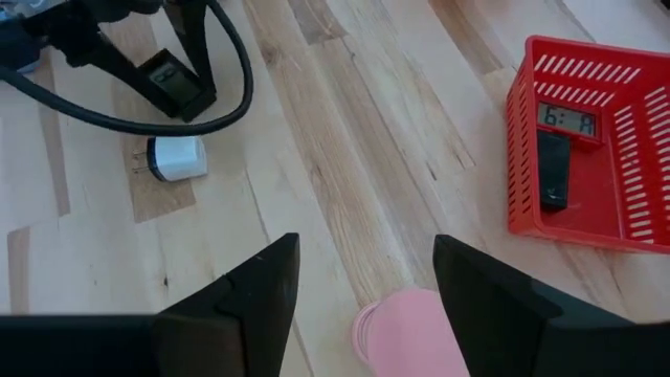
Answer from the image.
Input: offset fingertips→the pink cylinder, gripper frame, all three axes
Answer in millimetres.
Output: right by 18, down by 52, forward by 10
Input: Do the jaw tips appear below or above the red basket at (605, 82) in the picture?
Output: below
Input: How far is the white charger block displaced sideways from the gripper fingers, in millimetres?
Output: left by 126
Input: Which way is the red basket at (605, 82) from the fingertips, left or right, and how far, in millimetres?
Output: right by 205
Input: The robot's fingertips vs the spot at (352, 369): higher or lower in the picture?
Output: higher
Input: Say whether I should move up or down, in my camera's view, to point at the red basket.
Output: up
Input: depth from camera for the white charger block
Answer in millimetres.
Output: 242
